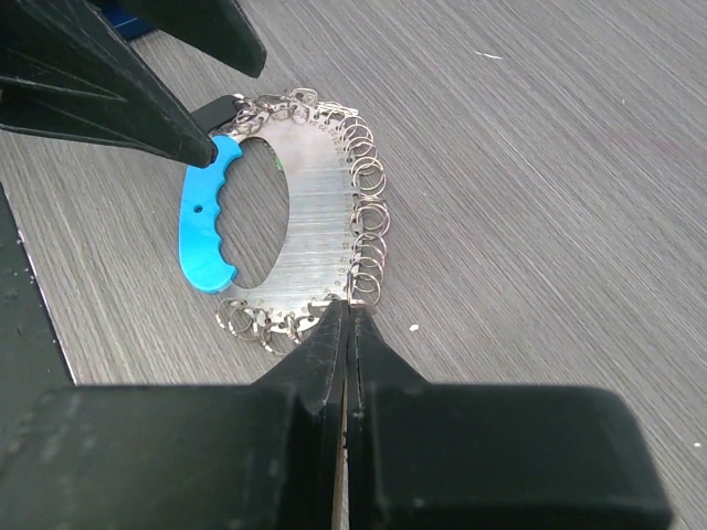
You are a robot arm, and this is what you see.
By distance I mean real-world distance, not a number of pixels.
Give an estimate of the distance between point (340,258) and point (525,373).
about 13.2cm
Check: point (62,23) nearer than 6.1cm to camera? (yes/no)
no
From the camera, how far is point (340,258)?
about 28.1cm
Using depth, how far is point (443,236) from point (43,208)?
about 27.4cm
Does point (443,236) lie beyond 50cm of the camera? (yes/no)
no
